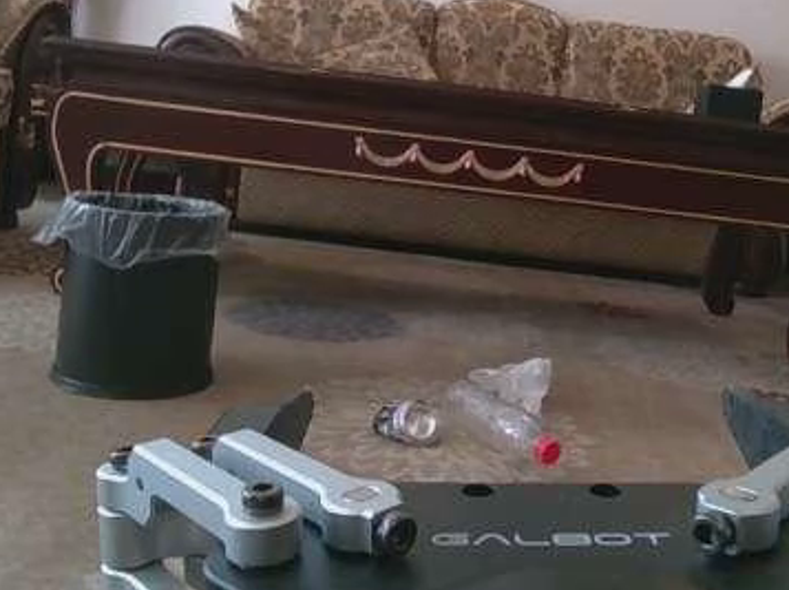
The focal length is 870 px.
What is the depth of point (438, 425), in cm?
116.0
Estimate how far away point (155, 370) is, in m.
1.195
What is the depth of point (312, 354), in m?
1.528
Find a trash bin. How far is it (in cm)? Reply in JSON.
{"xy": [142, 253], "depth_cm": 116.1}
